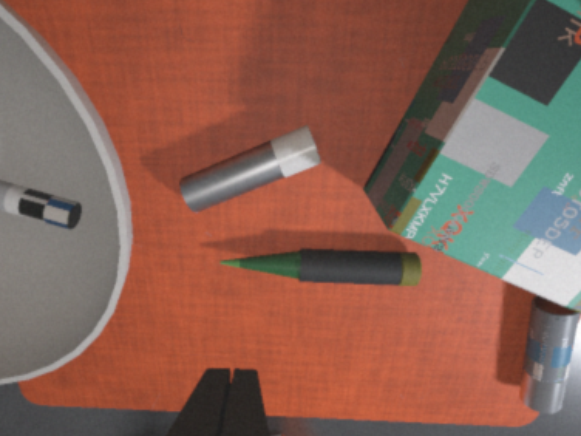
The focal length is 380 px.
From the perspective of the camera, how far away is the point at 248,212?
0.20m

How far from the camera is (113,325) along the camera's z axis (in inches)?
8.69

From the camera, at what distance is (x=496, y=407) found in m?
0.25

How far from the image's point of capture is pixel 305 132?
168mm

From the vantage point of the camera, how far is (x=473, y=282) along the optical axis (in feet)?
0.70

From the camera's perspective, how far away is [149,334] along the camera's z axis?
223 millimetres

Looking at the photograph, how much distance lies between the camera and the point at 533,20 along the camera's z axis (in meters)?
0.12

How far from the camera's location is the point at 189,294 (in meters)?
0.21

